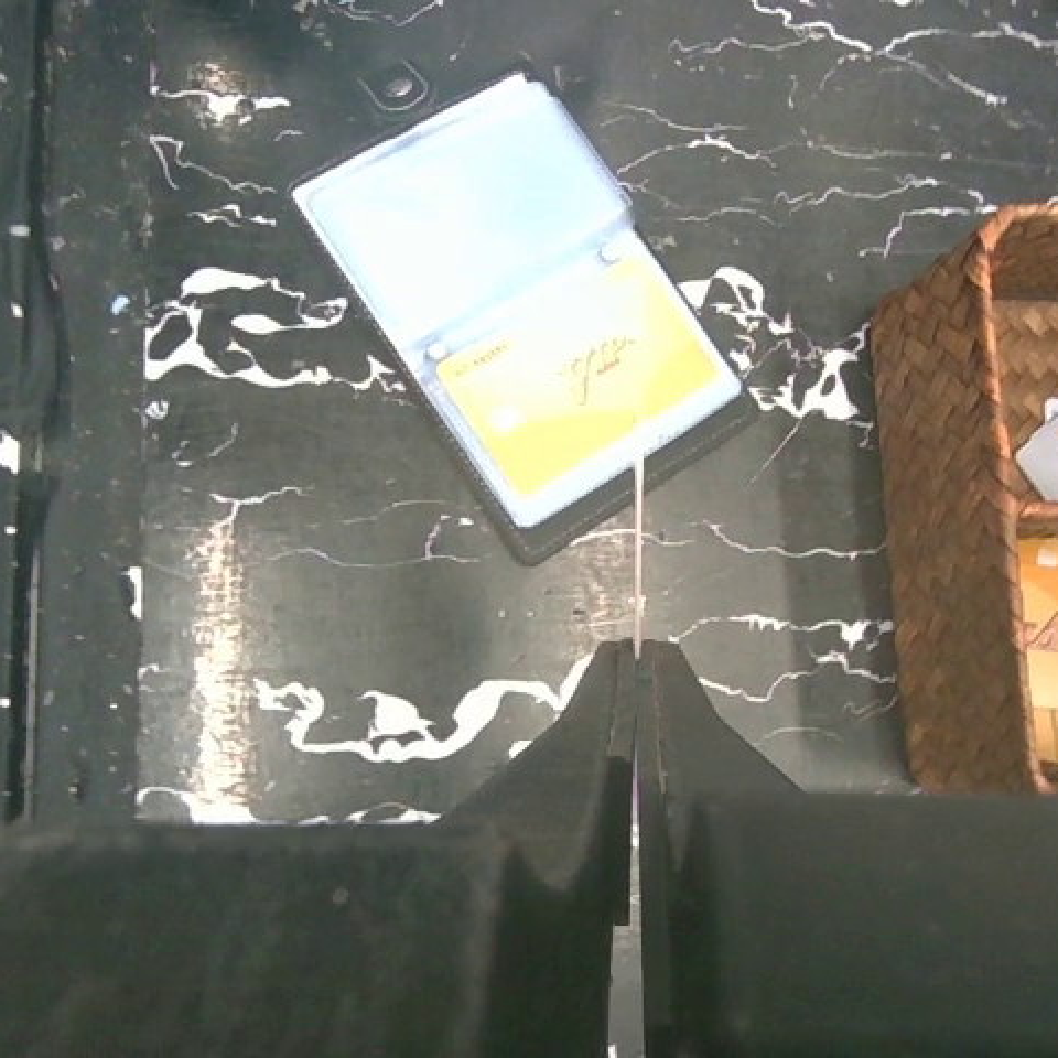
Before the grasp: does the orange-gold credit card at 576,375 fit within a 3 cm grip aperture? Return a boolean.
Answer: false
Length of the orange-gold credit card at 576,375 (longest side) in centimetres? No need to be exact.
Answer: 9 cm
